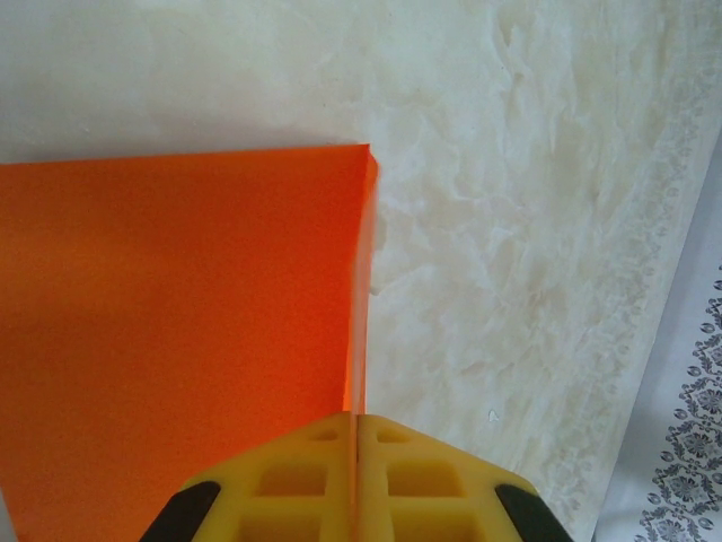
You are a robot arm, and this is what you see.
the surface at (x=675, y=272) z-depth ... 22.1in
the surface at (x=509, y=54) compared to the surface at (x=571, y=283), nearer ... The surface at (x=509, y=54)
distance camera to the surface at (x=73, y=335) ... 3.4in
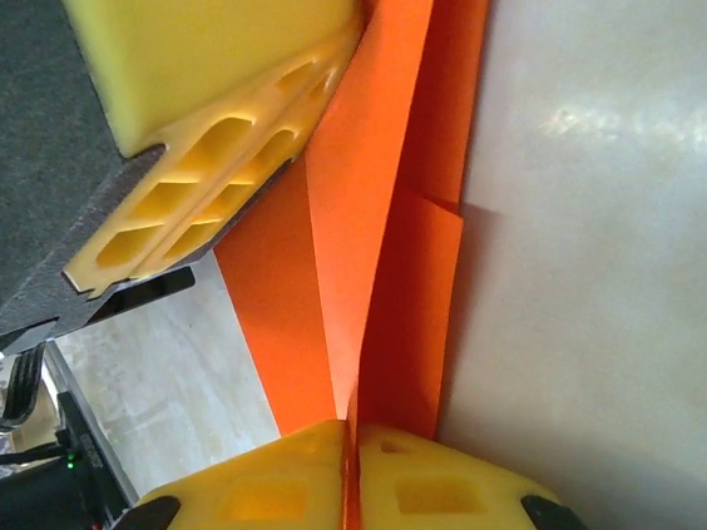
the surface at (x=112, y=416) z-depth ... 11.8in
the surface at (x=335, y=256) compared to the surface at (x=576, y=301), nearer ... The surface at (x=576, y=301)
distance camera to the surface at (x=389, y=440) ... 3.2in
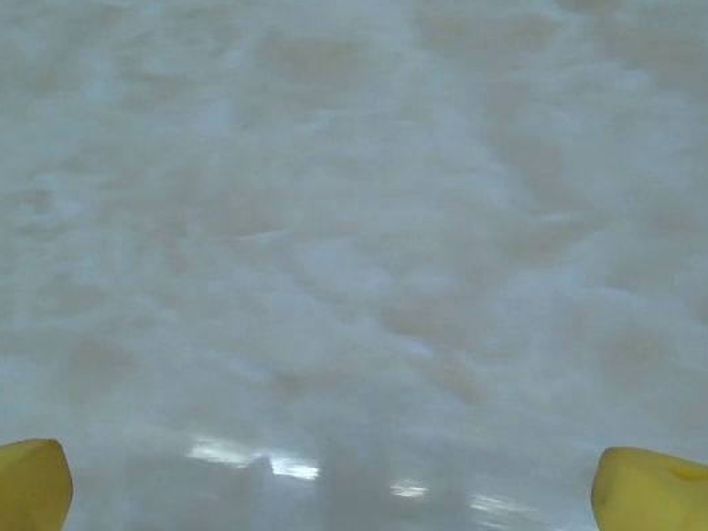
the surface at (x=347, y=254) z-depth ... 9.1in
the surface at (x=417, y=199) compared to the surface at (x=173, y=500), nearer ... The surface at (x=173, y=500)
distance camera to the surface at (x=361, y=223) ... 9.3in
